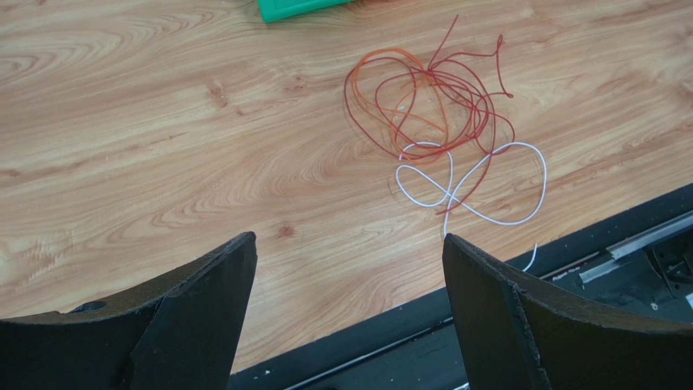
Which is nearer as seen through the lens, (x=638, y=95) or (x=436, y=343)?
(x=436, y=343)

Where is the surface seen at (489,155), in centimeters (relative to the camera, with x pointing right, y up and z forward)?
(16.9, 5.3, 43.0)

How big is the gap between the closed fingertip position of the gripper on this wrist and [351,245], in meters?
0.236

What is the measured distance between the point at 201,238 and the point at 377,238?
0.605 feet

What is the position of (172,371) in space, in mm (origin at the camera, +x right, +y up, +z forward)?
(-41, -40, 79)

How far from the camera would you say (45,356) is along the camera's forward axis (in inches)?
1.93

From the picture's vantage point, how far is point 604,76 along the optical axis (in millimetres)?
480

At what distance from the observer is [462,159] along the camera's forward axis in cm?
42.2

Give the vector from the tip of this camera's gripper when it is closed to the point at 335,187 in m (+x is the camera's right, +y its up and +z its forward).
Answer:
(-0.017, 0.031, 0.243)

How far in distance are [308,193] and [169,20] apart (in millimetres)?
254

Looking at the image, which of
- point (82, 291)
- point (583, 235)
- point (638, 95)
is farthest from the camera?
point (638, 95)

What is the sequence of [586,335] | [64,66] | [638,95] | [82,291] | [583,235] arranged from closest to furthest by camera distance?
[586,335] < [82,291] < [64,66] < [583,235] < [638,95]

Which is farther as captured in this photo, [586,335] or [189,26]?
[189,26]

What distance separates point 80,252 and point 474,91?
18.55 inches

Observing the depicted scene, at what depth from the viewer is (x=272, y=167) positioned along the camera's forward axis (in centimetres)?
38.5

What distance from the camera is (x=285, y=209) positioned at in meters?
0.379

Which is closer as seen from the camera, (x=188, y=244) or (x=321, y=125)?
(x=188, y=244)

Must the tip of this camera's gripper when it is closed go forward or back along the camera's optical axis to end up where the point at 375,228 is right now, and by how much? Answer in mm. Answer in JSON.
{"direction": "forward", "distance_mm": 241}

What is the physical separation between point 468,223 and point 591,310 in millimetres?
346

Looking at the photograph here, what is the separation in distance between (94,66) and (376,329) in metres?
0.413

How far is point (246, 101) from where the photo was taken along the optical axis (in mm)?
393

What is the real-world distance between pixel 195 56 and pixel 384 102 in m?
0.221

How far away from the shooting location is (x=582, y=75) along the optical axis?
1.557ft

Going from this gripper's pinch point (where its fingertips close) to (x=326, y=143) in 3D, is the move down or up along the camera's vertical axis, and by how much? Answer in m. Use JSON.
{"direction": "up", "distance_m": 0.081}

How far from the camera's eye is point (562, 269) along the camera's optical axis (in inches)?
16.83

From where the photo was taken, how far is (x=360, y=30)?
1.418ft

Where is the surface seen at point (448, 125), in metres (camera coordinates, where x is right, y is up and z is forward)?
(0.118, 0.088, 0.428)
